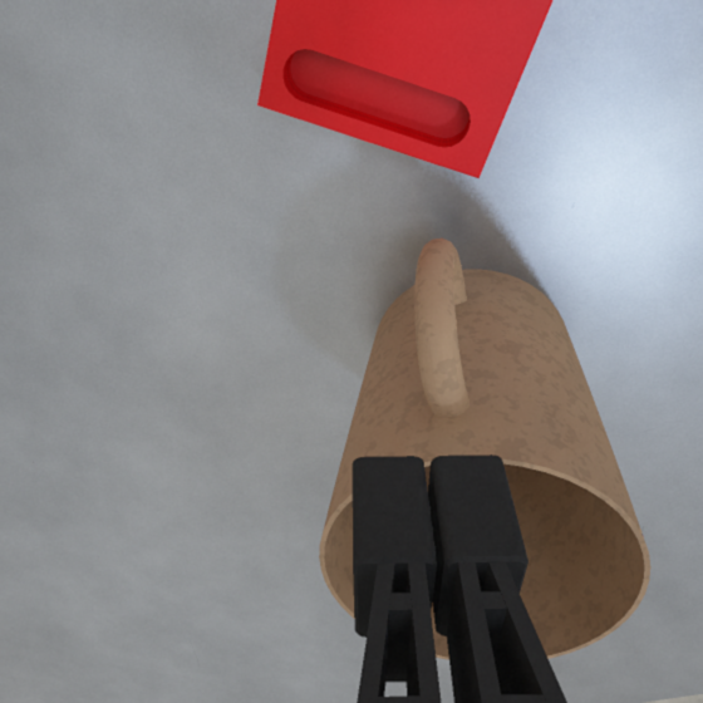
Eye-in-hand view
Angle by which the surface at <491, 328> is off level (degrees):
88
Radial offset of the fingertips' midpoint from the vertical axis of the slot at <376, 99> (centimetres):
3.8
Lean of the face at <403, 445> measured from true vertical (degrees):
1
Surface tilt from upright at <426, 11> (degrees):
90
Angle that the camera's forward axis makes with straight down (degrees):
35
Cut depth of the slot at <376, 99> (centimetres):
1.0
